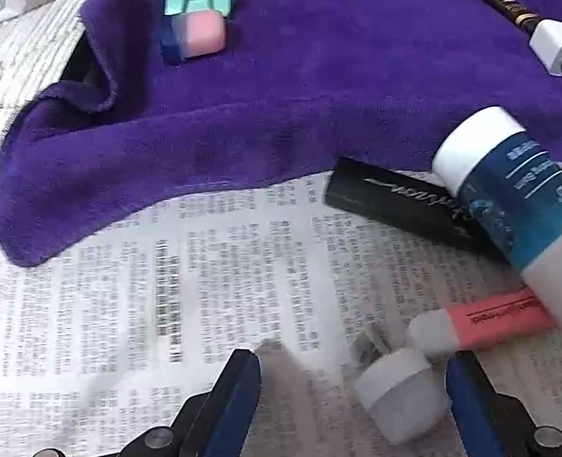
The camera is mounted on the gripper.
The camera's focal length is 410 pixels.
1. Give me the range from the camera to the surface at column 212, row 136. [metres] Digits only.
0.140
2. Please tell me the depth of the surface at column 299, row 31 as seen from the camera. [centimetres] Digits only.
21.6
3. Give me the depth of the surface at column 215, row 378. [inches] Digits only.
4.9
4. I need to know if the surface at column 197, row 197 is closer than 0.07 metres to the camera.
No
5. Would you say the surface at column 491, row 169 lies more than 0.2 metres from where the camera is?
No
